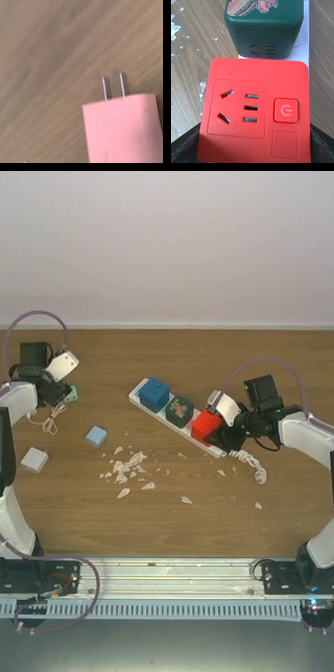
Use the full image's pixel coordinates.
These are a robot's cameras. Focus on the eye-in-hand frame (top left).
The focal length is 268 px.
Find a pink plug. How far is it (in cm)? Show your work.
Position in the image: (123, 136)
Edge pixels: (85, 130), (159, 120)
Span in pixels = √((159 − 85)² + (130 − 120)²) = 75 px
Actual span ≈ 4.3 cm
Depth = focal length × actual span / span in pixels = 268 × 4.3 / 75 = 15.4 cm
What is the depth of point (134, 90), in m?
0.170
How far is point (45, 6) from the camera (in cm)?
22.1
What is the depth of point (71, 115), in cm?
19.9
